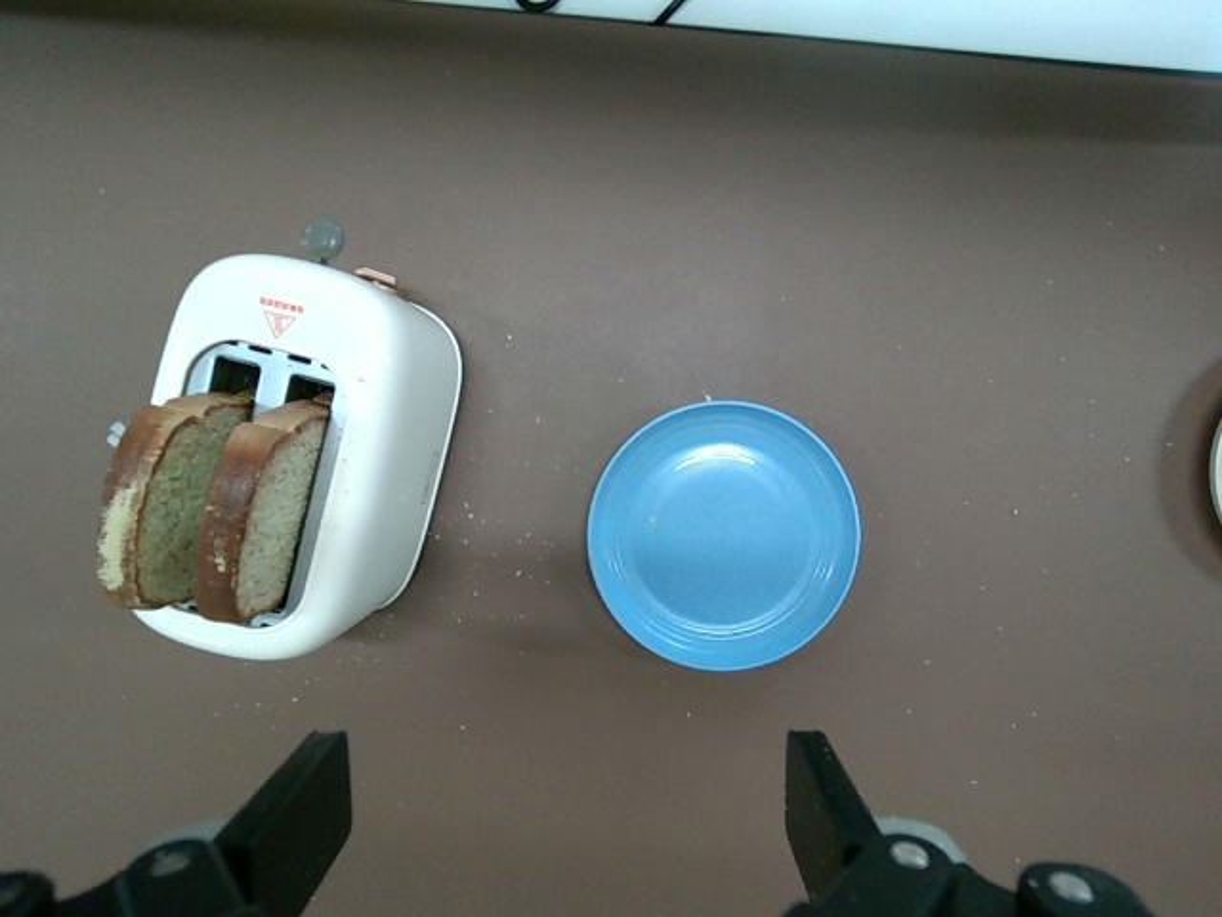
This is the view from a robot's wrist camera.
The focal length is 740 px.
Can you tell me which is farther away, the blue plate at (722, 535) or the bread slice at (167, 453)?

the blue plate

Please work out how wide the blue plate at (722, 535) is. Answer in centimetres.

approximately 19.6 cm

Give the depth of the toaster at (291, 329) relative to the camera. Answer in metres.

approximately 0.391 m

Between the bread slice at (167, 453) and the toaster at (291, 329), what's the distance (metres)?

approximately 0.092 m

